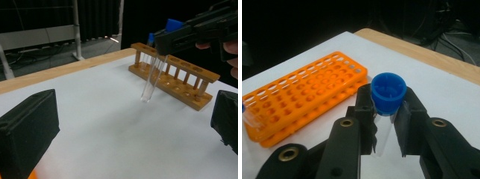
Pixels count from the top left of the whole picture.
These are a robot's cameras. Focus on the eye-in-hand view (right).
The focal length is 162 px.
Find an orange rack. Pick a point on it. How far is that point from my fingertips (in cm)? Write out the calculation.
Where the fingertips would meet: pixel (380, 98), depth: about 11.2 cm
Orange rack: pixel (302, 101), depth: about 29.8 cm
Forward = object depth - fingertip depth = 29.8 - 11.2 = 18.6 cm
Right of the fingertips: about -12.9 cm
Down from the fingertips: about 1.5 cm
Distance = sqrt(forward^2 + right^2 + down^2) = sqrt(18.6^2 + (-12.9)^2 + 1.5^2) = 22.7 cm
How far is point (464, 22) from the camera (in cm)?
165.2
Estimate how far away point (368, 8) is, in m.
1.51
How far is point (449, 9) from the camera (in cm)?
163.7
